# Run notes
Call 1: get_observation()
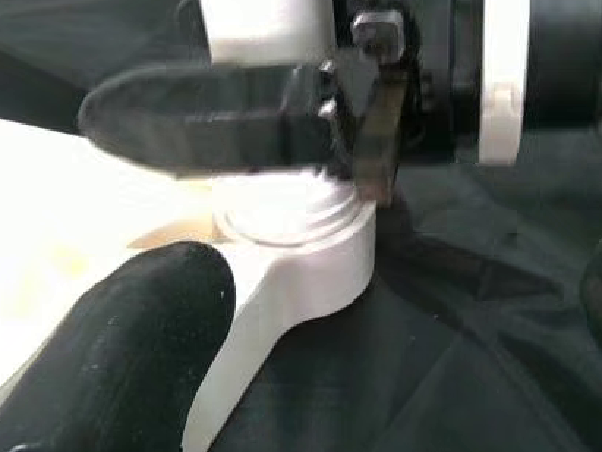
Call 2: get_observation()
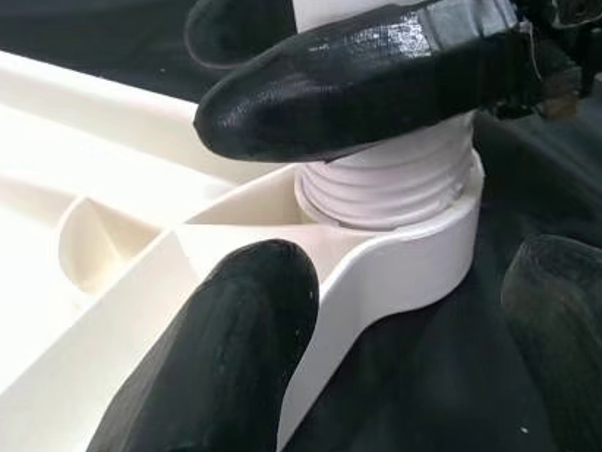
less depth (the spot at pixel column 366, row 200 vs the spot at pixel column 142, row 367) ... spot at pixel column 142, row 367
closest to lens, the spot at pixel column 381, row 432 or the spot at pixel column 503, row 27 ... spot at pixel column 503, row 27
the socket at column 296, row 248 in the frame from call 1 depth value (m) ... 0.177
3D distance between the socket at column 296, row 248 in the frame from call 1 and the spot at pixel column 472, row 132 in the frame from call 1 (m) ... 0.063
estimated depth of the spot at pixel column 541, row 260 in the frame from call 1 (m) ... 0.213
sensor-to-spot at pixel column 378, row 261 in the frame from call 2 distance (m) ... 0.155
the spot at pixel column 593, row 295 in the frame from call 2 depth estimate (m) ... 0.070
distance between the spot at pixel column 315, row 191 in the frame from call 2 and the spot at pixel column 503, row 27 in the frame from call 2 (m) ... 0.068
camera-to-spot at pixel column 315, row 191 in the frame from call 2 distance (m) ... 0.158
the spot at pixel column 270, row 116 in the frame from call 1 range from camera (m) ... 0.123
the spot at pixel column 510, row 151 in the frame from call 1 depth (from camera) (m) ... 0.139
